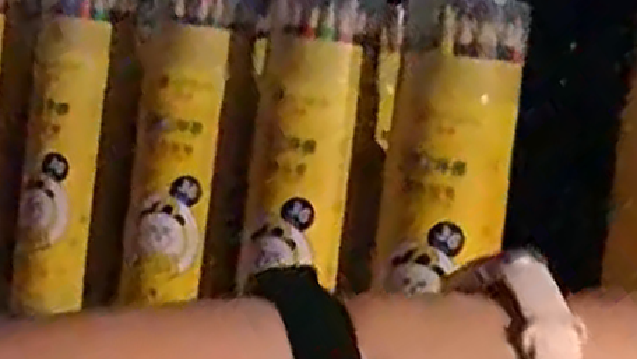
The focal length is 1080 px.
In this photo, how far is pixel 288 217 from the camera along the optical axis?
0.496m

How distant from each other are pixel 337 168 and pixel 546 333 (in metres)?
0.181

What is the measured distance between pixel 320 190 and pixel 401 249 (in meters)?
0.045

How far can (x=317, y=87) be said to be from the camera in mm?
489

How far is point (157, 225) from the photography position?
1.725ft

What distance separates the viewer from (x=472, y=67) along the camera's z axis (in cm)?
47.0

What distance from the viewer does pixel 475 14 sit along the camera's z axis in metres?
0.477

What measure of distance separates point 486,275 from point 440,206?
0.124 meters

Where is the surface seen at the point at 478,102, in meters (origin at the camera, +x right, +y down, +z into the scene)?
(0.067, -0.033, 0.473)

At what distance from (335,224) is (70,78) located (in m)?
0.160

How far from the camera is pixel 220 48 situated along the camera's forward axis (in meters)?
0.522

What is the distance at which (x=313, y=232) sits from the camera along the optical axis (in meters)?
0.495

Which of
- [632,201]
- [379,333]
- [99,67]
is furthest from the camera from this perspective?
[99,67]

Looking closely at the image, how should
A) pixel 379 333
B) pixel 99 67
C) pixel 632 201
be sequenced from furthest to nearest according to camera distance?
pixel 99 67, pixel 632 201, pixel 379 333

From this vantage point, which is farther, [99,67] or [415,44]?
[99,67]

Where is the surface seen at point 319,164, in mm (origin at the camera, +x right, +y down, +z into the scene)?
(0, -7, 497)

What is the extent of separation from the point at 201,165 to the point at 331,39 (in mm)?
90

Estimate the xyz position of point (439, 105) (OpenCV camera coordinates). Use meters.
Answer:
(0.051, -0.032, 0.470)

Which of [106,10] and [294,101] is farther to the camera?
[106,10]

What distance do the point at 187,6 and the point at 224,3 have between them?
0.063 ft

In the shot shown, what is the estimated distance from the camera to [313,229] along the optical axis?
495mm

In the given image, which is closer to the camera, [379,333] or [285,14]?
[379,333]

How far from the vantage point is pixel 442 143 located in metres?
0.469
